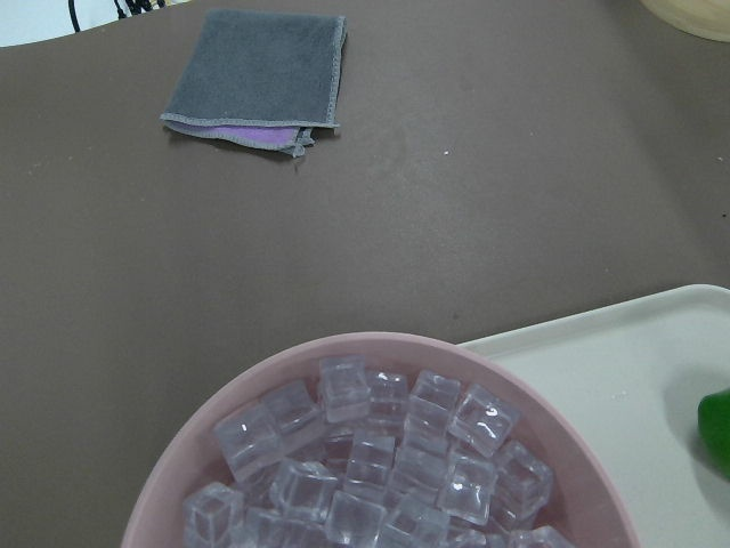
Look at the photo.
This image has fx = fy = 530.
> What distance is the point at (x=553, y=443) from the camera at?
8.7 inches
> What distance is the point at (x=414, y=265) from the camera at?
13.8 inches
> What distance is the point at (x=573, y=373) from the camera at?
12.2 inches
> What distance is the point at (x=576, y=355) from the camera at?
12.4 inches
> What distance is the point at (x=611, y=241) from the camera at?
13.4 inches
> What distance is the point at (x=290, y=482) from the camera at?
9.7 inches
